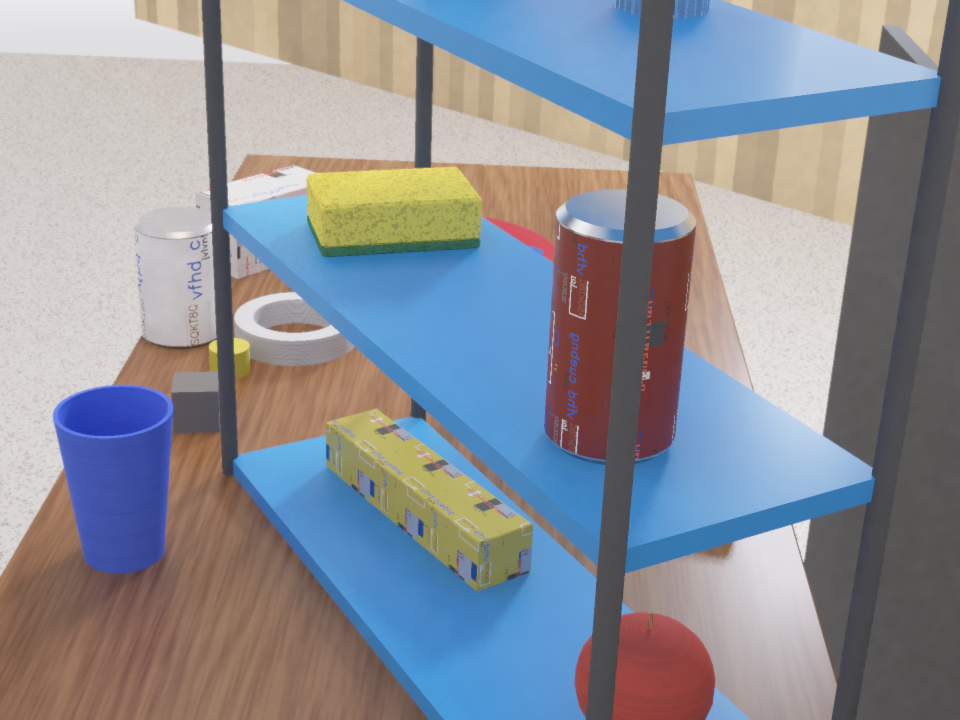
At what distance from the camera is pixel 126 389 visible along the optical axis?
3.378 ft

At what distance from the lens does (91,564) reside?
1.023 metres

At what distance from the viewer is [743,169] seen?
4483 mm

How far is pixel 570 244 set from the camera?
0.702 metres

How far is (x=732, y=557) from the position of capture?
1062mm

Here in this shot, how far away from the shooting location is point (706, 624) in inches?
38.89

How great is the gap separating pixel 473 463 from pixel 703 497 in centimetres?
47.0

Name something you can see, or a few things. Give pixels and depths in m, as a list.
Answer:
- sponge [393,211]: 0.976 m
- cup [117,472]: 0.977 m

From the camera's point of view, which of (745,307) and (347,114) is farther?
(347,114)

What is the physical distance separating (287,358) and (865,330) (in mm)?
783

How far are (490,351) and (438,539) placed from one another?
20.6cm

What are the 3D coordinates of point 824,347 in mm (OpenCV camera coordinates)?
(801, -29, 3525)

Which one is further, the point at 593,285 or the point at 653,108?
the point at 593,285

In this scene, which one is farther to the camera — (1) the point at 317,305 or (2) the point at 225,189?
(2) the point at 225,189

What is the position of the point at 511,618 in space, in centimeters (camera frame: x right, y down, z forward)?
(2.0, 16.4, 96.4)

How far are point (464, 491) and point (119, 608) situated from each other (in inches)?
9.42

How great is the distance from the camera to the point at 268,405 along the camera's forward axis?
125.0 centimetres

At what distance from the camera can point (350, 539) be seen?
1.043 m
